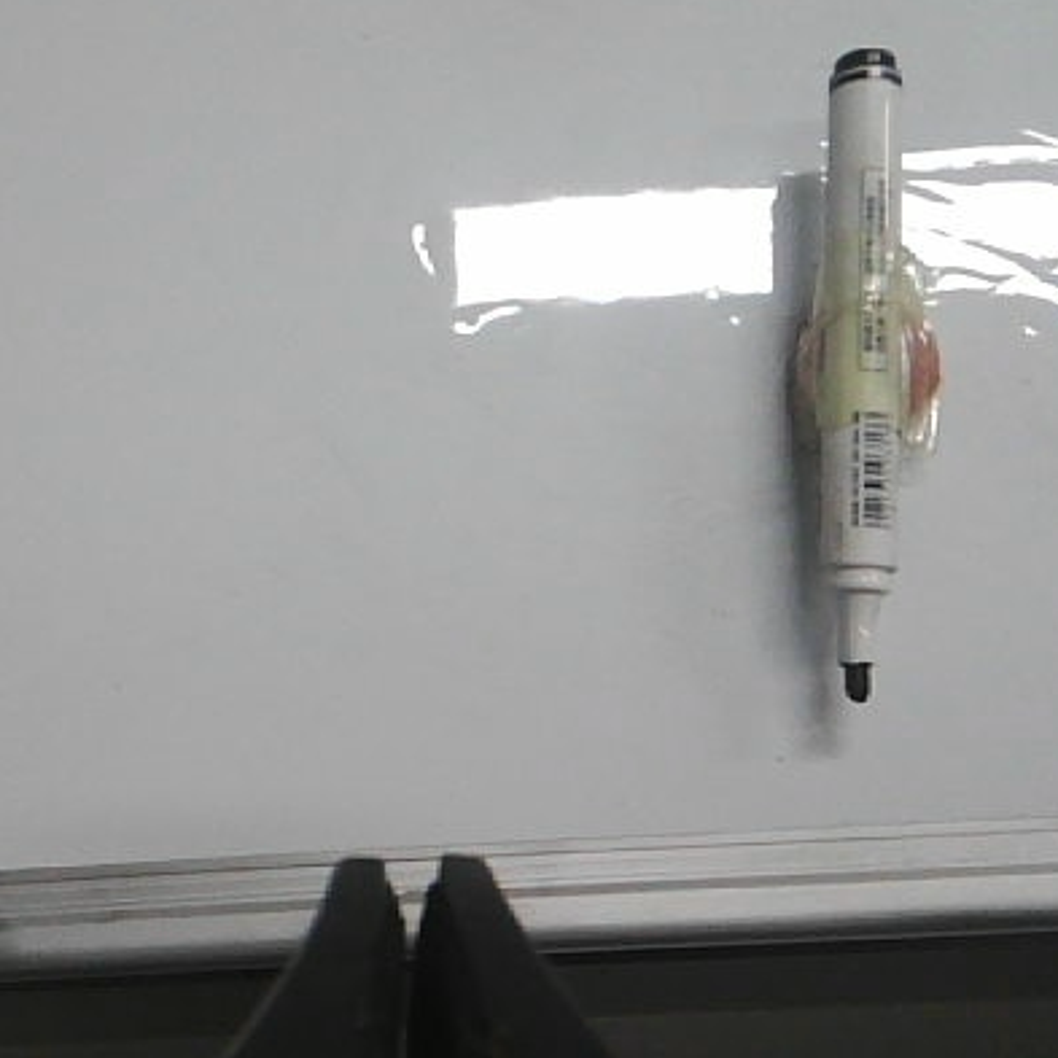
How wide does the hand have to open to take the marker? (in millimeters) I'd estimate 17 mm.
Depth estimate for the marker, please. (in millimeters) Looks like 263 mm.
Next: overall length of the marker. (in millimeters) About 133 mm.
